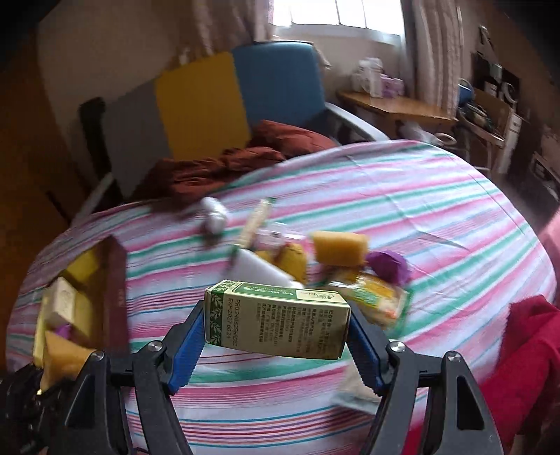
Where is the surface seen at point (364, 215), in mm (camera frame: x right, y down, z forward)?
(152, -50, 341)

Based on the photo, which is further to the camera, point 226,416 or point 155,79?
point 155,79

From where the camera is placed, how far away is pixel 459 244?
10.38 inches

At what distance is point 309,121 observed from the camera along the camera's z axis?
87.7 centimetres

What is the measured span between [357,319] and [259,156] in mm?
428

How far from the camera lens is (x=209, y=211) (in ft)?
1.145

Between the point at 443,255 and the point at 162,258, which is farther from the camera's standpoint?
the point at 162,258

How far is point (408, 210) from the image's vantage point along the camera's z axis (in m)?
0.333

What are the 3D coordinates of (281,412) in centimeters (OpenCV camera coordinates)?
(0.7, 16.8, 16.9)

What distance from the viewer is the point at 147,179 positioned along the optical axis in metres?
0.479

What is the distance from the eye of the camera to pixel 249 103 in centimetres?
79.8

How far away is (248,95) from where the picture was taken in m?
0.776

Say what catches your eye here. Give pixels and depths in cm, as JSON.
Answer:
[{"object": "dark red blanket", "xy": [224, 168], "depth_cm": 44.8}, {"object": "yellow snack packet", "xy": [371, 298], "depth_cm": 22.0}]

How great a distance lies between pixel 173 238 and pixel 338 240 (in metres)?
0.288

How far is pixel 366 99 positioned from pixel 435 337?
44.41 inches

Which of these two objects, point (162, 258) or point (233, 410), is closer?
point (233, 410)

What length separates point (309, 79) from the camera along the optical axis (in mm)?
765

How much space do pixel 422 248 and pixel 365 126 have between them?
0.575 meters
